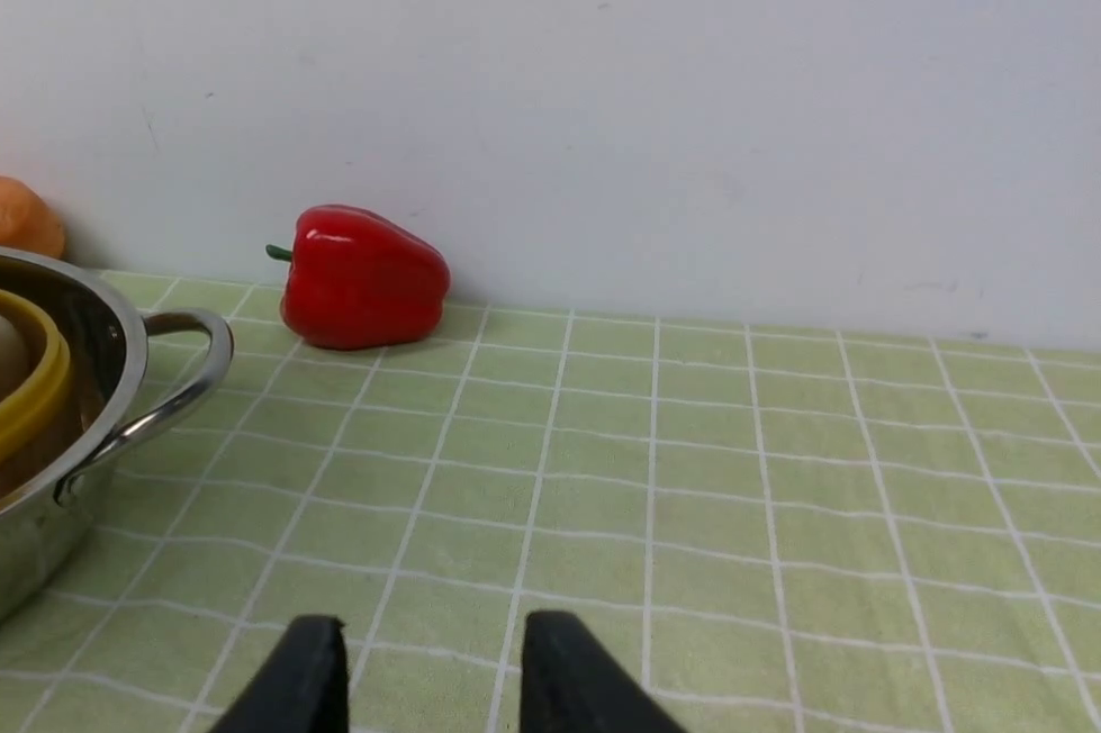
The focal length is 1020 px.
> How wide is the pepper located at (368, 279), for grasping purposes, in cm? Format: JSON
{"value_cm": 8.7}
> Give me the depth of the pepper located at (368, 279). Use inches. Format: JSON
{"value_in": 20.8}
